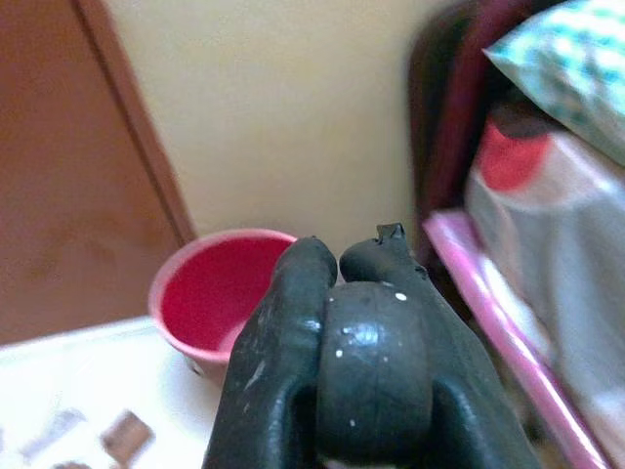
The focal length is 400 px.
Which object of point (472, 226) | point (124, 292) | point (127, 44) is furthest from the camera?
point (124, 292)

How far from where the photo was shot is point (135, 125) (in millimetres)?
630

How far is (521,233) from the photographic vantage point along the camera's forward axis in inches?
20.12

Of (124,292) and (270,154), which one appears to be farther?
(124,292)

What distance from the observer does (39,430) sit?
787 mm

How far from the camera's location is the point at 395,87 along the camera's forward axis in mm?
657

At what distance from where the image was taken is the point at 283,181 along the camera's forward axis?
759mm

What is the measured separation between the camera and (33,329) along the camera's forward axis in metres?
0.902

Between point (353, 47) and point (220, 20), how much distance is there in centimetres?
19.7

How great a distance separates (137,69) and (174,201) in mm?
253

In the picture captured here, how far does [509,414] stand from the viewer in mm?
69

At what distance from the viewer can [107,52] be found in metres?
0.545

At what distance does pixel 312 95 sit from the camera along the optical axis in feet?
2.111

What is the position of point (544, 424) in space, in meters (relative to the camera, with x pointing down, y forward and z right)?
(0.237, 0.483, 0.284)

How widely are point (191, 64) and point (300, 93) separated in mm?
169

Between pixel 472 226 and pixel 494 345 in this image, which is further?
pixel 472 226

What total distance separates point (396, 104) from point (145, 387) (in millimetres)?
758

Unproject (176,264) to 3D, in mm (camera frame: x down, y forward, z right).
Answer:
(63, 727, -249)

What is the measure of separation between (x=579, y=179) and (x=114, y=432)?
886mm

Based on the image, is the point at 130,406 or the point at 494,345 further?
the point at 130,406

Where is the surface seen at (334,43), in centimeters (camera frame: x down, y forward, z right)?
(-27.9, 59.3, 3.4)

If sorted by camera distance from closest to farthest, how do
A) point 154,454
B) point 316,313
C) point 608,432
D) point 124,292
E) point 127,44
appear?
point 316,313 → point 608,432 → point 127,44 → point 154,454 → point 124,292

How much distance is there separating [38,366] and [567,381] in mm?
1006
